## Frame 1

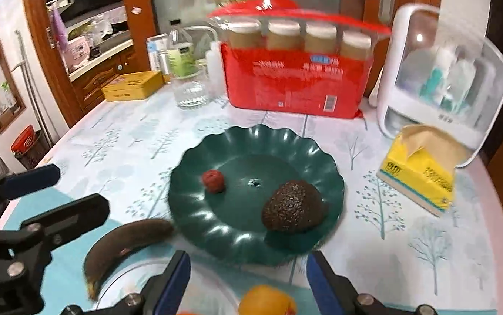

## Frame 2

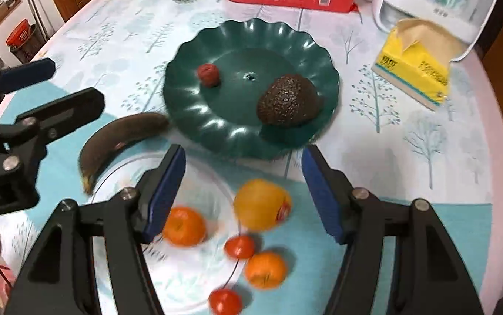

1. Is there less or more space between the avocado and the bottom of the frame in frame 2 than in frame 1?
More
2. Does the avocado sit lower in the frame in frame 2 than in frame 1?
No
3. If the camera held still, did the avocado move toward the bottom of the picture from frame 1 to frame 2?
No
